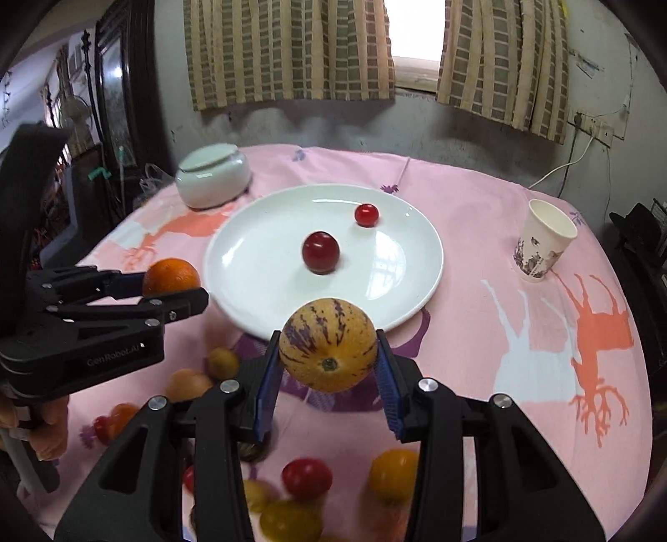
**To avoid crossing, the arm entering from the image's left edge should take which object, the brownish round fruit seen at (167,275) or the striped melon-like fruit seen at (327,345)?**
the brownish round fruit

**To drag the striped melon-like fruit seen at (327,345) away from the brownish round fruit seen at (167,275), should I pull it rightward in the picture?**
yes

